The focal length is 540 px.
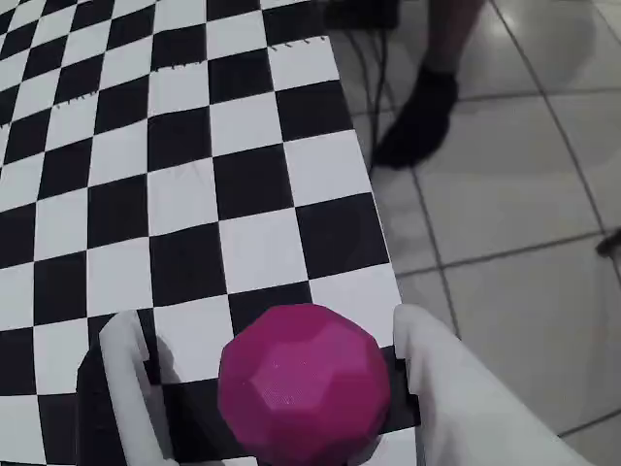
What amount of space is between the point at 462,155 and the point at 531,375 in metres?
0.42

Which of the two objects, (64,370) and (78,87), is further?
(78,87)

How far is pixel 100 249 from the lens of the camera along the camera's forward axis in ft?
0.43

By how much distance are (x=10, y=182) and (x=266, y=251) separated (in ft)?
0.32

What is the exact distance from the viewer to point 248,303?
0.413 ft

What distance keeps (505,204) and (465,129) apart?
17.3 centimetres

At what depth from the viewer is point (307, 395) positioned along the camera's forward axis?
86 millimetres

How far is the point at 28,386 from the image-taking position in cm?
11.4

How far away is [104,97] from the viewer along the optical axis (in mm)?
156

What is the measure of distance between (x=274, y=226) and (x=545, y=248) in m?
0.84

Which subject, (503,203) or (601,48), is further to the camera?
(601,48)

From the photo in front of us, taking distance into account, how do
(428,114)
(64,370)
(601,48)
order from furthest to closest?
(601,48)
(428,114)
(64,370)

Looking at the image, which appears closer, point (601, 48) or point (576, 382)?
point (576, 382)

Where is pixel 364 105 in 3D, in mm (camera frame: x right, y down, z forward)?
(29, -239, 1008)

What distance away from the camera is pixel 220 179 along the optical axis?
141 mm

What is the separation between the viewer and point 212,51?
0.533 ft

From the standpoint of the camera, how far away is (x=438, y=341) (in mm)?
97

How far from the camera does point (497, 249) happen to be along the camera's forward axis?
0.89 metres

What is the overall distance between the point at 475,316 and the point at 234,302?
0.76m

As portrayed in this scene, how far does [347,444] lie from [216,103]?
10.7 centimetres

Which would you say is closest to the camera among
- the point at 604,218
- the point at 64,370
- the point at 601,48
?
the point at 64,370

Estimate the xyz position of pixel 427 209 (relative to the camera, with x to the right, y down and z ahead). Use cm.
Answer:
(13.6, -3.5, 92.2)

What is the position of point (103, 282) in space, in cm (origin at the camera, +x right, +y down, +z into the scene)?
(-6.6, 1.4, 12.8)
